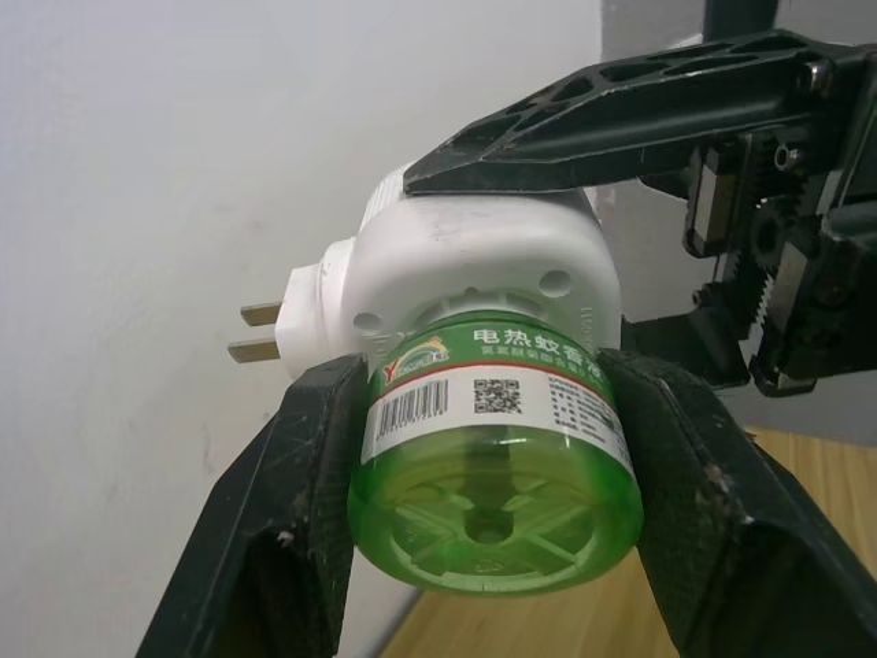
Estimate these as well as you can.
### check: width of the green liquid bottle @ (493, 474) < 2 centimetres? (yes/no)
no

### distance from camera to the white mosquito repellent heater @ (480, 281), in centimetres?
9 centimetres

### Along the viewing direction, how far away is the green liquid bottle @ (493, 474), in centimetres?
7 centimetres

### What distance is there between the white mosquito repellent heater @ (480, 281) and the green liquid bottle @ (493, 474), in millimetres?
35 millimetres

